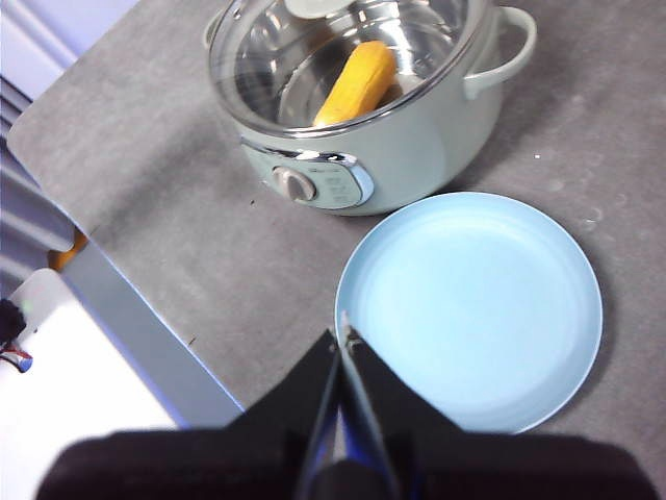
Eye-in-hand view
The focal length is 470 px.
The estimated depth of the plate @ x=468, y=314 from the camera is 37.8 centimetres.
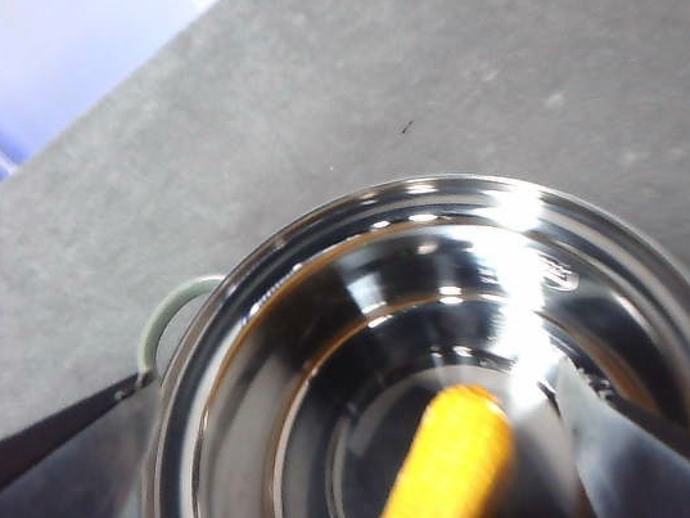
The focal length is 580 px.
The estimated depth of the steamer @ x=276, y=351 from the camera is 29.8 centimetres.
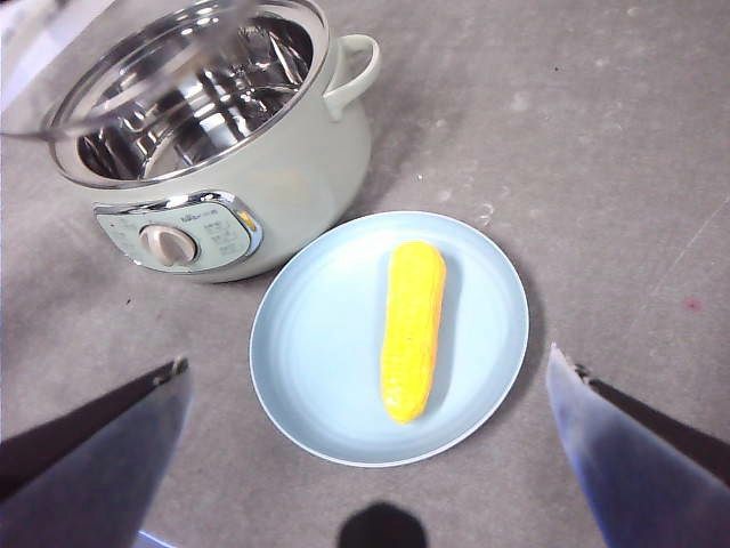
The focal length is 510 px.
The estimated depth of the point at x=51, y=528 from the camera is 7.4 centimetres.
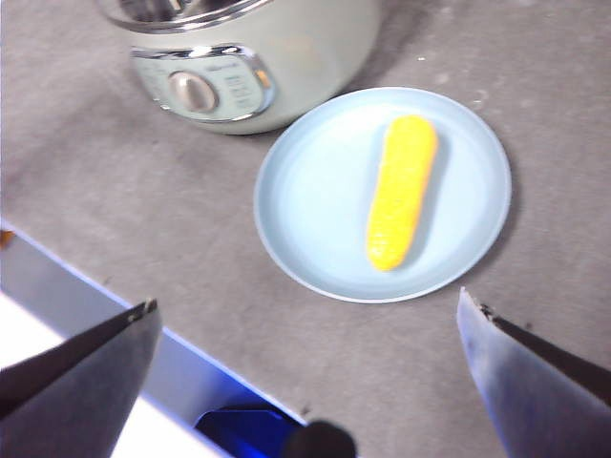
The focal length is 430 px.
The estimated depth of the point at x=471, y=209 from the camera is 33.3 centimetres.
